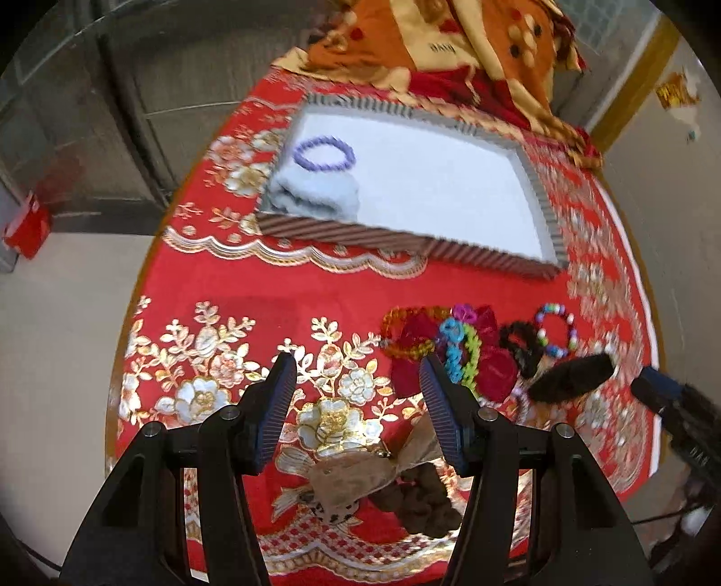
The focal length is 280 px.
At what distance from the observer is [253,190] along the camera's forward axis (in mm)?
268

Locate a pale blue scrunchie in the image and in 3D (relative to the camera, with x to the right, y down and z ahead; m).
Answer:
(316, 196), at (-0.035, -0.084, 0.227)

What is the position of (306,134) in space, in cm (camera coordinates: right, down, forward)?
(-6.5, -20.5, 31.0)

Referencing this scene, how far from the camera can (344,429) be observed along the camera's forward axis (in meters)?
0.193

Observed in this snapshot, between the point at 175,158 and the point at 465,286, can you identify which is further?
the point at 175,158

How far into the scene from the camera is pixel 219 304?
0.217 m

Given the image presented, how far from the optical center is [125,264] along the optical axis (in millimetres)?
1032

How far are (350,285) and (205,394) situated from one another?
154 millimetres

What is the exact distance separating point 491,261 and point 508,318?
60mm

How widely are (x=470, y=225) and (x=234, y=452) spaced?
0.300 m

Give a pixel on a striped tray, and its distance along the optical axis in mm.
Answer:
(406, 249), 250 mm

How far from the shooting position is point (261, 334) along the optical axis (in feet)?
0.699

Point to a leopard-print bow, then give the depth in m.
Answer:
(356, 478), 0.156 m

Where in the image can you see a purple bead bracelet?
(323, 153)

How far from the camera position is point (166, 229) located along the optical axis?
8.66 inches

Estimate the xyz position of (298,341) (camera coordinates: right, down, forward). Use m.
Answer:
(-0.046, 0.037, 0.215)

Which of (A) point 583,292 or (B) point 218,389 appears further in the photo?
(A) point 583,292

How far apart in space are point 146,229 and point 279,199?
1354 mm

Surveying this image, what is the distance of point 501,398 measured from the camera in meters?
0.194

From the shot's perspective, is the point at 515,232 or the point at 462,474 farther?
the point at 515,232

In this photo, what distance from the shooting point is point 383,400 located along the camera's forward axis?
206mm

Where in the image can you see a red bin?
(27,226)

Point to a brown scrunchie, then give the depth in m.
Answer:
(419, 501), 0.160 m
